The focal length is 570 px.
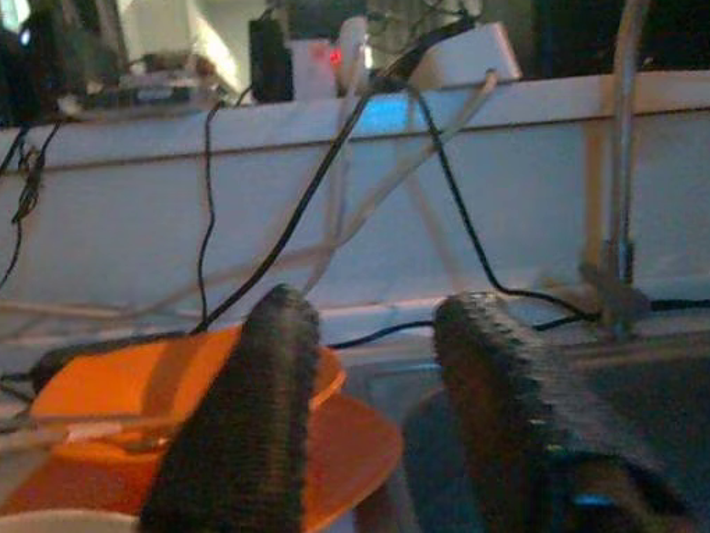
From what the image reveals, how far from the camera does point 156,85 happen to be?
0.45 metres

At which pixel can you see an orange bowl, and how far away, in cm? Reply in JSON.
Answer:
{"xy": [178, 382], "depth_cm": 39.7}

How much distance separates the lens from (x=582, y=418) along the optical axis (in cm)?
6.5

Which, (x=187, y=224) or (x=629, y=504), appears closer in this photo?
(x=629, y=504)

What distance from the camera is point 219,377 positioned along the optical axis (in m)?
0.07

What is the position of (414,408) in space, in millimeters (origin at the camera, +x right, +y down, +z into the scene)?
(43, 106, 419)

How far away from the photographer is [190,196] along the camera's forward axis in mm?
506

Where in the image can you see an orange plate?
(344, 459)

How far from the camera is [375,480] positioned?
0.29 m

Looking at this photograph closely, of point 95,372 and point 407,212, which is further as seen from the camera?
point 407,212

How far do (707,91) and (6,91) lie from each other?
64.7cm

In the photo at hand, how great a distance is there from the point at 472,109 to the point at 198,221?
261mm

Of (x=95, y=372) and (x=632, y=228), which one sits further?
(x=632, y=228)

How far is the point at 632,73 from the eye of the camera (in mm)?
468

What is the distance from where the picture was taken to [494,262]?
21.42 inches

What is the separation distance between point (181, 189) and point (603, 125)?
0.38 m

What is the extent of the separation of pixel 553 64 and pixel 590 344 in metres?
0.29

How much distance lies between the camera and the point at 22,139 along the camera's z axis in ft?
1.56

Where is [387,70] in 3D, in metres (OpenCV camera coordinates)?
(0.028, -0.174, 0.504)
